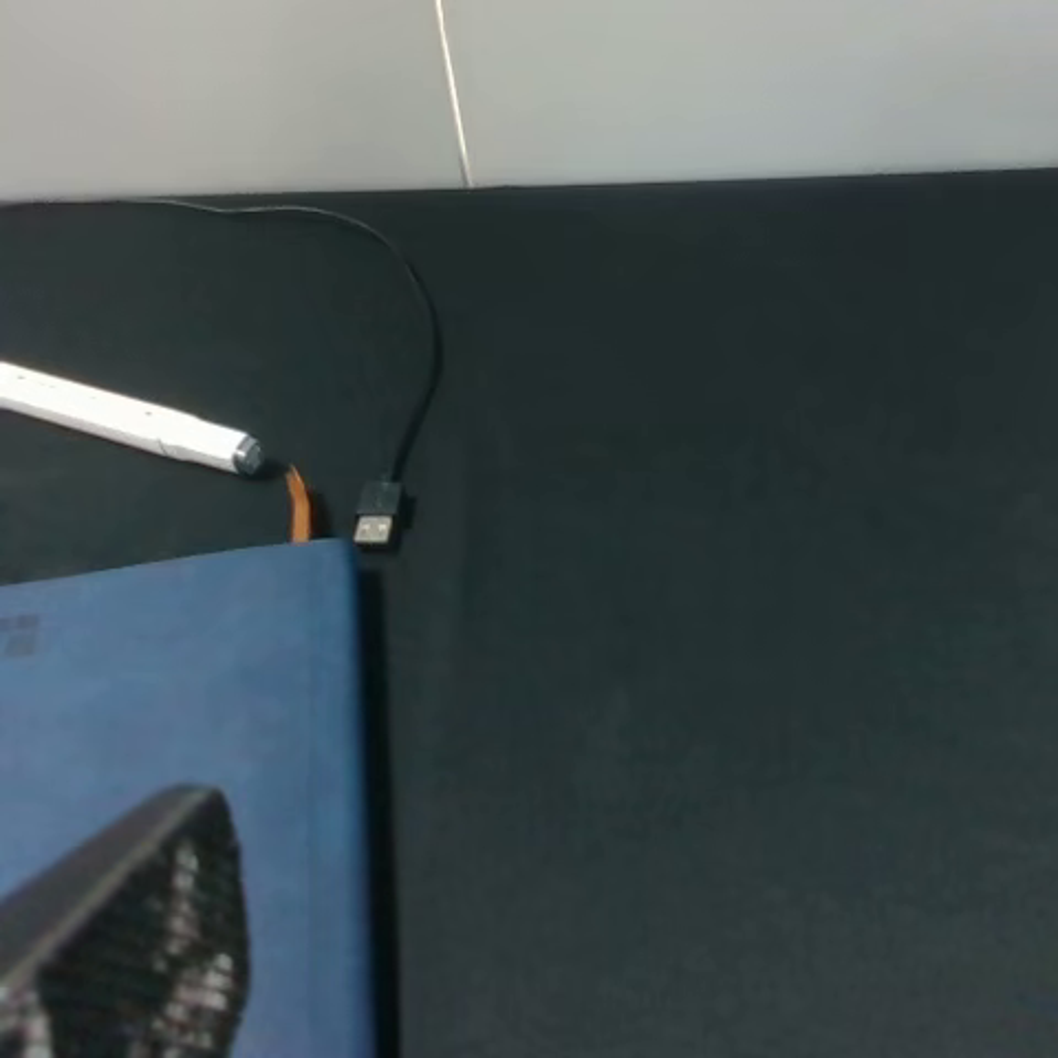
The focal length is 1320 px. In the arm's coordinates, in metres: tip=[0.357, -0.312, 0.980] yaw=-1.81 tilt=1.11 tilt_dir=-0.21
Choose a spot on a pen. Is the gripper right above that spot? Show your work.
Pen: pixel (122, 422)
Spot straight below the gripper: below the picture
Offset right in the picture ~ -0.230 m
Offset up in the picture ~ 0.304 m
Picture right, in the arm's axes = (cos(yaw), sin(yaw)) = (cos(-1.81), sin(-1.81)) = (-0.237, -0.972)
Picture up, in the arm's axes = (-sin(yaw), cos(yaw)) = (0.972, -0.237)
Move = offset right * picture right + offset up * picture up = -0.230 * (-0.237, -0.972) + 0.304 * (0.972, -0.237) = (0.350, 0.152) m
New position = tip + move = (0.357, -0.312) + (0.350, 0.152) = (0.707, -0.160) m
Distance to move = sqrt(0.350**2 + 0.152**2) = 0.382 m
Lined up (within 0.02 m)? 0.382 >= 0.02, so no
